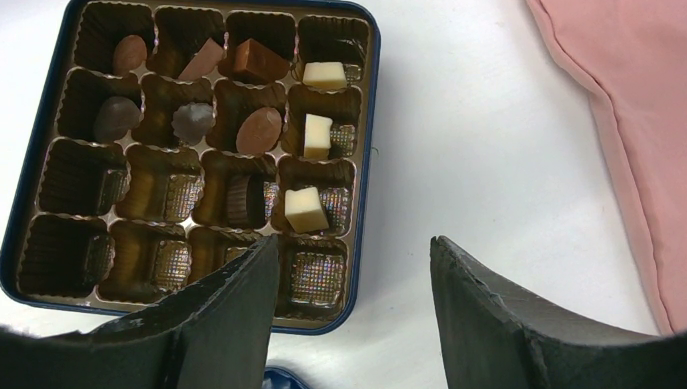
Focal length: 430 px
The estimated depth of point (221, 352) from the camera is 86 millimeters.
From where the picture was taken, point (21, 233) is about 231 millimeters away.
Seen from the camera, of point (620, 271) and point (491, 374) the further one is point (620, 271).
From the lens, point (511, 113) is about 287 millimeters away.
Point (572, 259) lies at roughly 265 millimeters from the camera.
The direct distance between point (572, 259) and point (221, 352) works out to 246 millimeters.
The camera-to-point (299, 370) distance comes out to 260 millimeters.
